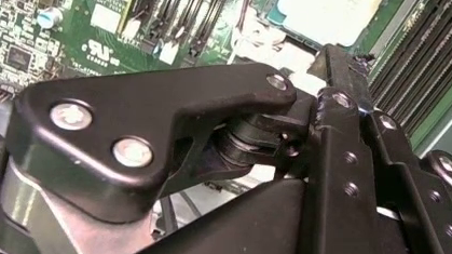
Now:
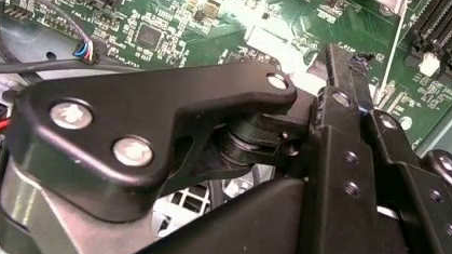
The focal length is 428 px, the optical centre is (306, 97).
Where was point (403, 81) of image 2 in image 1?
hidden
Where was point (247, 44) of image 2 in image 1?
hidden
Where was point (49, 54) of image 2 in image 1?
hidden
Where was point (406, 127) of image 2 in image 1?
hidden
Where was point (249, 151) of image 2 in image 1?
on the gripper
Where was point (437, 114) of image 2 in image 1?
hidden
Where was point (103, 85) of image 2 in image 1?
on the gripper
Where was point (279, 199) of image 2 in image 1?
on the gripper
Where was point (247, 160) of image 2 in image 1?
on the gripper
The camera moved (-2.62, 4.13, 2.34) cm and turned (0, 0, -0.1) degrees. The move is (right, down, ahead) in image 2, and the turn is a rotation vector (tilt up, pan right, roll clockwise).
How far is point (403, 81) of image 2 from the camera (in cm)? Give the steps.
Same point in image 1: hidden, so can't triangulate
Depth by eye ≈ 23.2 cm
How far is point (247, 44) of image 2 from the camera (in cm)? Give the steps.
Same point in image 1: hidden, so can't triangulate
Depth by eye ≈ 22.4 cm
